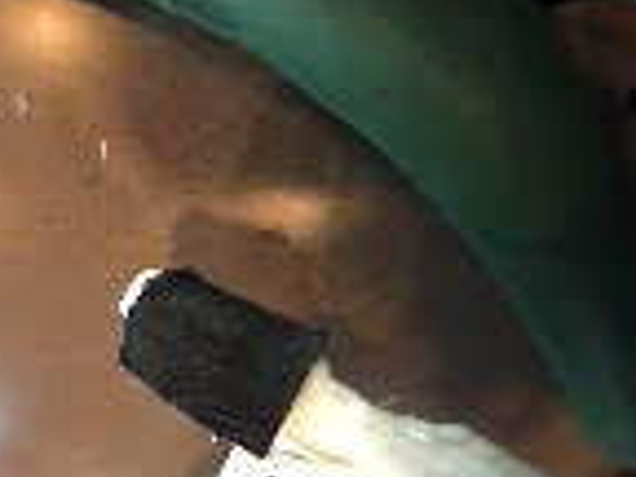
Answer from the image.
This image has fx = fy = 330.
**Question:** Guess how far the surface at (249, 223) is from the lens. Tell me briefly.
**Answer:** About 3 in.

**Question:** I want to know how far the surface at (289, 178) is from the camera. Tell me briefly.
**Answer:** 3 in, roughly.

**Question:** What's the distance to the surface at (37, 412) from the camera position? Tell me briefly.
**Answer:** Maybe 3 in.

